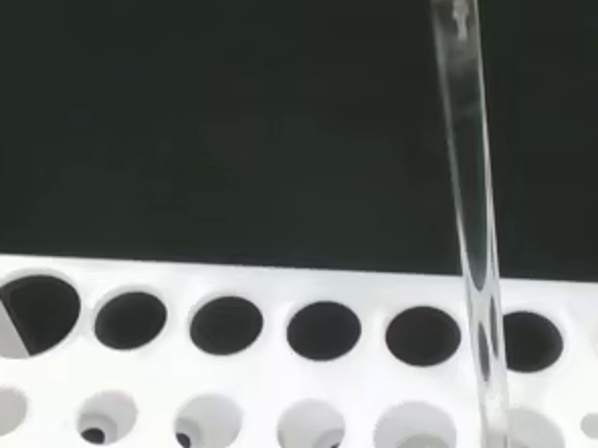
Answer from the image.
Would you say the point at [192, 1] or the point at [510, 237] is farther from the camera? the point at [192, 1]
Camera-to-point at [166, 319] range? 0.366 m
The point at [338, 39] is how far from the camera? 0.546 m
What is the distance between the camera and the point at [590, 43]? 0.532 m
